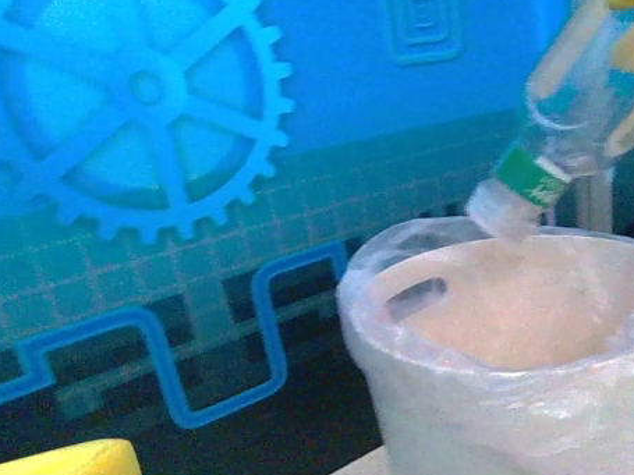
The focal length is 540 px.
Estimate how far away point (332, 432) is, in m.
0.686
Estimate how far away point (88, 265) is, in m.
0.498
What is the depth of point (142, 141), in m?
0.505
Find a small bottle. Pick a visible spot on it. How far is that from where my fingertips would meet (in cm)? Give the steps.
Where the fingertips would meet: at (404, 471), depth: about 9.3 cm
Small bottle: at (615, 67), depth: about 26.2 cm
Forward = object depth - fingertip depth = 26.2 - 9.3 = 16.9 cm
Right of the fingertips: about 10.5 cm
Down from the fingertips: about -13.4 cm
Straight-line distance = sqrt(forward^2 + right^2 + down^2) = sqrt(16.9^2 + 10.5^2 + (-13.4)^2) = 24.0 cm
